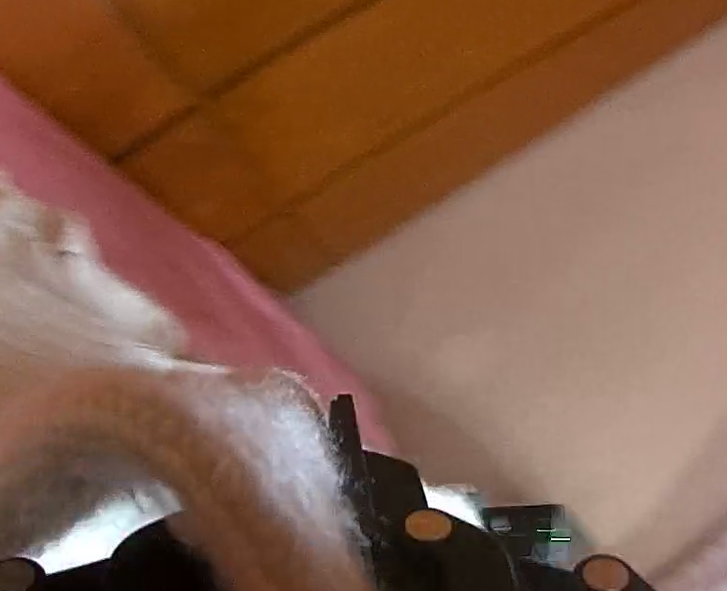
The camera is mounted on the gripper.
<question>please estimate depth for the spot at (466, 232)
[m]</question>
<answer>1.38 m.</answer>
<question>Out of the spot at (608, 55) and the spot at (407, 264), which is closer in?</question>
<answer>The spot at (608, 55).</answer>
<question>I'd like the distance from the camera to the spot at (440, 348). [m]</question>
<answer>1.32 m.</answer>
